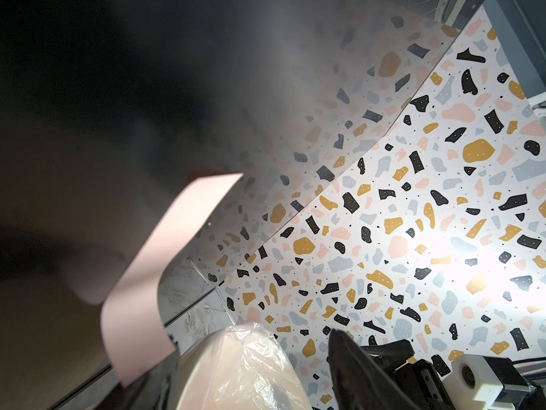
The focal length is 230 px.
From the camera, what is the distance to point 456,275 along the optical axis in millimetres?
654

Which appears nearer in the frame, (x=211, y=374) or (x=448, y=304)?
(x=211, y=374)

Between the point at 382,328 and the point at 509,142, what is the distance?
0.552 meters

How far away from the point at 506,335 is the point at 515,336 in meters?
0.019

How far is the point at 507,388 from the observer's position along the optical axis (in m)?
0.235

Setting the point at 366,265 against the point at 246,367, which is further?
the point at 366,265

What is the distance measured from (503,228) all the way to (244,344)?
2.374ft

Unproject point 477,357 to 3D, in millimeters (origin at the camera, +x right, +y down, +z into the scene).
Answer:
(221, 155, 261)

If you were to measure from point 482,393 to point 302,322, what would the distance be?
1.807 ft

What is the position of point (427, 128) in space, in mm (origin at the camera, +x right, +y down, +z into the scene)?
(396, -184, 635)

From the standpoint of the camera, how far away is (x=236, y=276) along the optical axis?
0.778 meters

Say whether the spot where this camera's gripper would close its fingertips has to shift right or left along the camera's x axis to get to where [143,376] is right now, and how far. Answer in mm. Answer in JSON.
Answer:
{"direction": "left", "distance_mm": 32}

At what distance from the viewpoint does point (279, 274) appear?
2.464ft

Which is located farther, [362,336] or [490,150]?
[362,336]

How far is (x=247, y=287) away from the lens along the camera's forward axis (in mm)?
775

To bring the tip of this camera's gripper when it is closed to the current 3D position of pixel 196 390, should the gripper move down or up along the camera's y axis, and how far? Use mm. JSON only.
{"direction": "down", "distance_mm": 73}

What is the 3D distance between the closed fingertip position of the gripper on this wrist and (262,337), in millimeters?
206

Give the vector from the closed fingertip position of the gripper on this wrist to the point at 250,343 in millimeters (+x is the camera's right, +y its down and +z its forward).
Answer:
(-19, 96, 165)

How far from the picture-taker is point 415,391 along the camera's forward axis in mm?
315

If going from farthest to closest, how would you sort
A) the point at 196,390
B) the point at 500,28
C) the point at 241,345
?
the point at 500,28 → the point at 241,345 → the point at 196,390

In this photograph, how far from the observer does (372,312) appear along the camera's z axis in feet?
2.326

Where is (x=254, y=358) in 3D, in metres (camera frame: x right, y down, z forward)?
(-0.023, 0.171, 0.266)

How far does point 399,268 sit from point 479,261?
0.604 ft

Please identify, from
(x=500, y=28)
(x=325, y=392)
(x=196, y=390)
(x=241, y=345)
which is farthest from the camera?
(x=325, y=392)

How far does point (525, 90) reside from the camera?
0.584 meters

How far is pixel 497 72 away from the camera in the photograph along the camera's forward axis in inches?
23.16

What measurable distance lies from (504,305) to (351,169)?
509 mm
